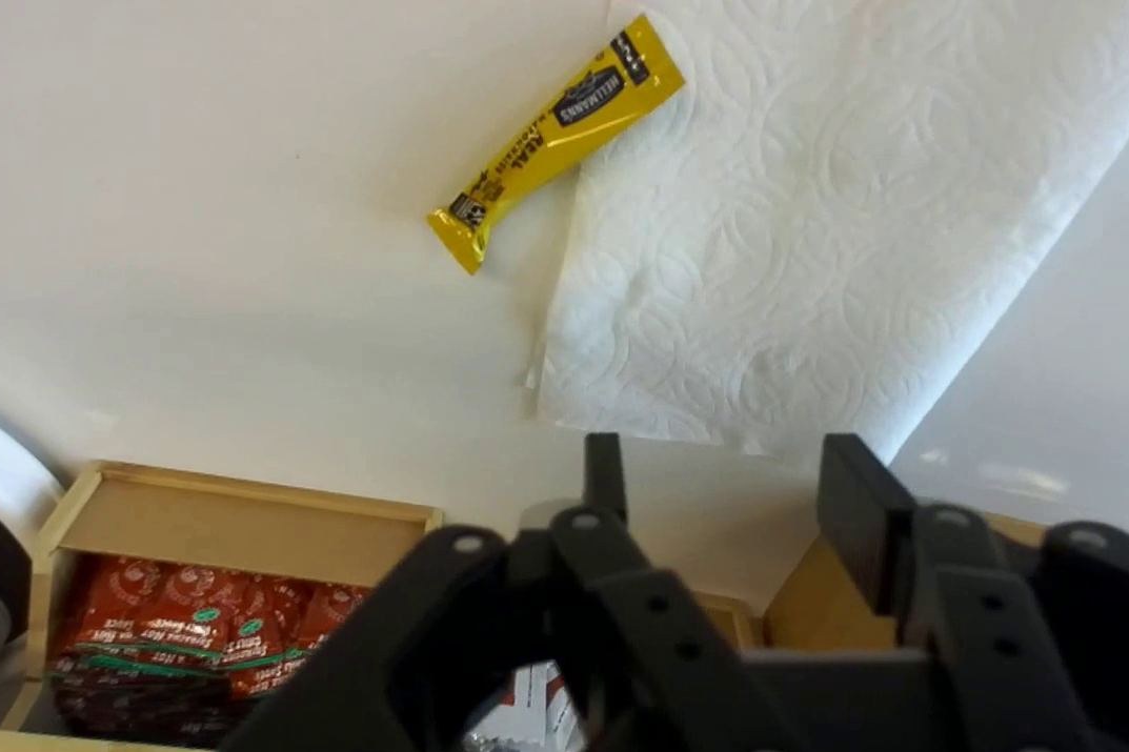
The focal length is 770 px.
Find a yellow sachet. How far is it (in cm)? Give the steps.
Position in the image: (629, 80)
Edges: (445, 245), (664, 47)
Size in pixels = sqrt((664 - 445)^2 + (245 - 47)^2) = 295 px
True size: about 10.2 cm
Depth = focal length * true size / size in pixels = 770 * 10.2 / 295 = 26.6 cm
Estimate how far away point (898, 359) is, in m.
0.32
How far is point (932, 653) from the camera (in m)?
0.10
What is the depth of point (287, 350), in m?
0.32
